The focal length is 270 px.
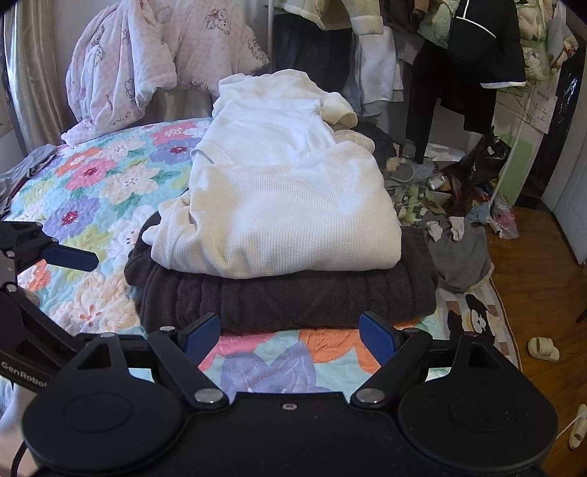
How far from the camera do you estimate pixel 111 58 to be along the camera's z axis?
67.7 centimetres

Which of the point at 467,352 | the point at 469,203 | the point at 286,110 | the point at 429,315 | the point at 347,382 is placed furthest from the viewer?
the point at 469,203

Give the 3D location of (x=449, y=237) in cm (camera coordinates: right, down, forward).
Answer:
(73.5, -8.2, 109.9)

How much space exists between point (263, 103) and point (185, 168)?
0.23 meters

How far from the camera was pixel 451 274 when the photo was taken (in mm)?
1048

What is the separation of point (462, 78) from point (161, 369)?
1426mm

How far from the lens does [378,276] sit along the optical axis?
0.29 meters

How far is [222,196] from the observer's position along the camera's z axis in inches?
12.79

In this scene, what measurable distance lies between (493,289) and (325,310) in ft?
4.25

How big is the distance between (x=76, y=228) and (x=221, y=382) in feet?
1.44

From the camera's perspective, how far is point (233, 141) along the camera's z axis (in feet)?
1.46

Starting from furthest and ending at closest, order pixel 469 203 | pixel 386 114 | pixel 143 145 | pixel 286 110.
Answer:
1. pixel 469 203
2. pixel 386 114
3. pixel 143 145
4. pixel 286 110

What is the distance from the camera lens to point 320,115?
505 mm

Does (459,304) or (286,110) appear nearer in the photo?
(286,110)

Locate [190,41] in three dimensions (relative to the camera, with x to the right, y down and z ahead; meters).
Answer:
(-0.374, -0.815, 0.756)

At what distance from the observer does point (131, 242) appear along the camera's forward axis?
40.7 cm

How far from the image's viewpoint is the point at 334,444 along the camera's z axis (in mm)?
44

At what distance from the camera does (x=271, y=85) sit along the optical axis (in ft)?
2.12

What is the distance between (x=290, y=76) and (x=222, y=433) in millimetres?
855

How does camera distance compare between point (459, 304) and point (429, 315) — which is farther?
point (459, 304)

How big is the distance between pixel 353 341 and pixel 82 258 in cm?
28.7

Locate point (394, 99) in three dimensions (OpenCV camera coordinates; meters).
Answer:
(0.479, -0.704, 1.024)
